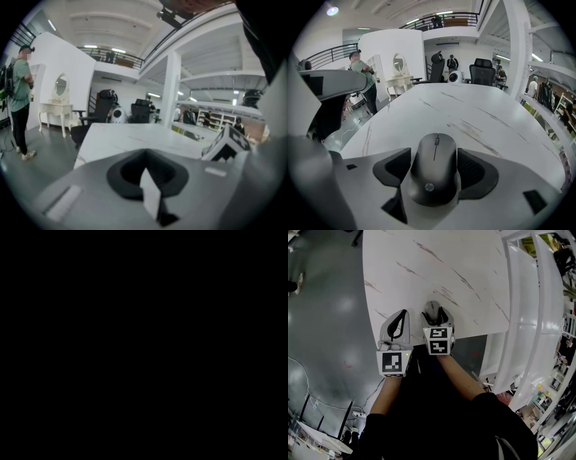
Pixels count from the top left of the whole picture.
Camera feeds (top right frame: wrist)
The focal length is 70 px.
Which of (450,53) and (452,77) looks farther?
(450,53)

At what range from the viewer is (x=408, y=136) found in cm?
14.4

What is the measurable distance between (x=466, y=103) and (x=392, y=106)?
30.0 centimetres

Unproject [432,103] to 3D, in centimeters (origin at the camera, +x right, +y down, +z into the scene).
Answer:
(-0.2, -4.6, 25.3)

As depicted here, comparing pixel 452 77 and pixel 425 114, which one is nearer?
pixel 425 114

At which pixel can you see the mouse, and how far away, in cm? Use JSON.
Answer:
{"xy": [435, 168], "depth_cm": 7.1}

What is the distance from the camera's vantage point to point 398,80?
1.68 metres

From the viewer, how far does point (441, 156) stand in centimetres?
8.5

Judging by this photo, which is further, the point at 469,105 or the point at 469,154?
the point at 469,105

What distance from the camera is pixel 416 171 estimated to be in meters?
0.07

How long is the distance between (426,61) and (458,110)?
2171 millimetres

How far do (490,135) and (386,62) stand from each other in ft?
10.19

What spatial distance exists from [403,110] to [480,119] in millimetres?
248

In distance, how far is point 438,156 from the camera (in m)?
0.08

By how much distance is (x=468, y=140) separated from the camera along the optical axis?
121 mm

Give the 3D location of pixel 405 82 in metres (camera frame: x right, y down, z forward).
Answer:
(-0.754, -0.904, 1.688)

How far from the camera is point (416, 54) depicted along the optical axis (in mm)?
1454

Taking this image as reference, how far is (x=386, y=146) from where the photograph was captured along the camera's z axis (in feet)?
0.41
